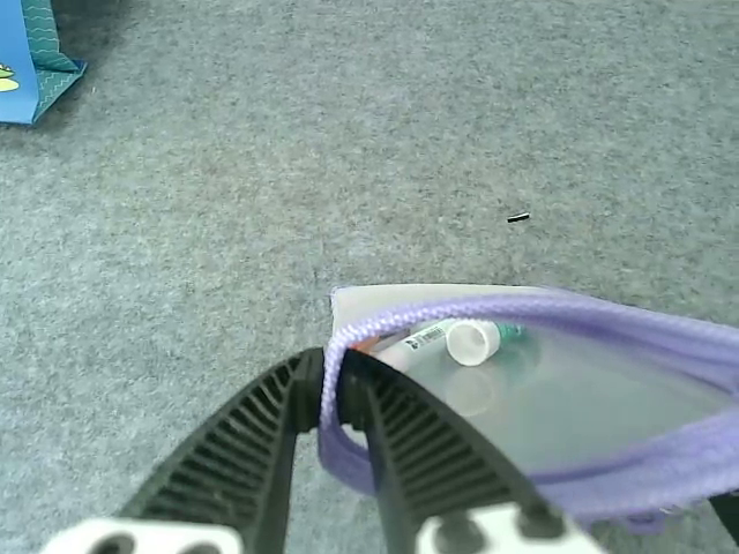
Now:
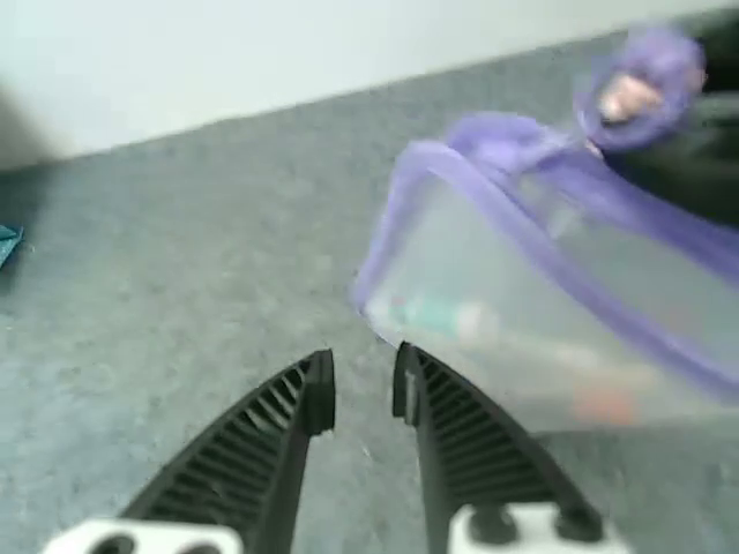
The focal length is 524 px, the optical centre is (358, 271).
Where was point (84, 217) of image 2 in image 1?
[150, 67]
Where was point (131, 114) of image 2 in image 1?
out of view
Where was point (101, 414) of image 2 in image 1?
[130, 289]
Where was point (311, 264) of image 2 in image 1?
[386, 187]
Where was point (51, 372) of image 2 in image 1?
[85, 229]
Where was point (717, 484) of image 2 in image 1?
out of view
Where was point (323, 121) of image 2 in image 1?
[439, 23]
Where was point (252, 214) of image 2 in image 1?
[334, 112]
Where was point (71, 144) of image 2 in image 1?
out of view
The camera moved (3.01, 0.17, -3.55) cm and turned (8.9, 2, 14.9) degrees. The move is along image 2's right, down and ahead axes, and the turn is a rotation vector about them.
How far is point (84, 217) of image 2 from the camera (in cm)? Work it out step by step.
In image 1: (150, 67)
Lens distortion: small
Corrected for the turn = (150, 67) rotated by (-8.9, -2, -14.9) degrees = (103, 213)
Shift in x = 103 - 84 = 19 px
Pixels from centre = 103 - 358 = -255 px
Depth = (focal length * move right - pixels from centre * move ahead) / shift = (524 * 3.01 - (-255) * (-3.55)) / 19 = (1577.24 - 905.25) / 19 = 671.99 / 19 = 35.4 cm
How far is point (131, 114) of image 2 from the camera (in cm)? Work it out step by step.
In image 1: out of view, so can't triangulate
Depth ~ 39.6 cm
